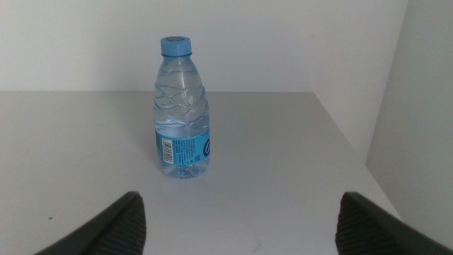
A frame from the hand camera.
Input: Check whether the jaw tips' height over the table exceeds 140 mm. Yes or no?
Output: yes
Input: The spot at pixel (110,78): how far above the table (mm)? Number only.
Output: 26
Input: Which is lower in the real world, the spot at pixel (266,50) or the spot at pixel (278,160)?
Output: spot at pixel (278,160)
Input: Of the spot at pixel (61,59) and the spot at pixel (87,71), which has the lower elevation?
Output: spot at pixel (87,71)
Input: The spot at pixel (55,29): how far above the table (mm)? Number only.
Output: 121
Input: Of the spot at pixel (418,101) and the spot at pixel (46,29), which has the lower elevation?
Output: spot at pixel (418,101)
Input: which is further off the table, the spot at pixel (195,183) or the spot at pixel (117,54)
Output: spot at pixel (117,54)
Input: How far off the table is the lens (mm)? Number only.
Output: 260
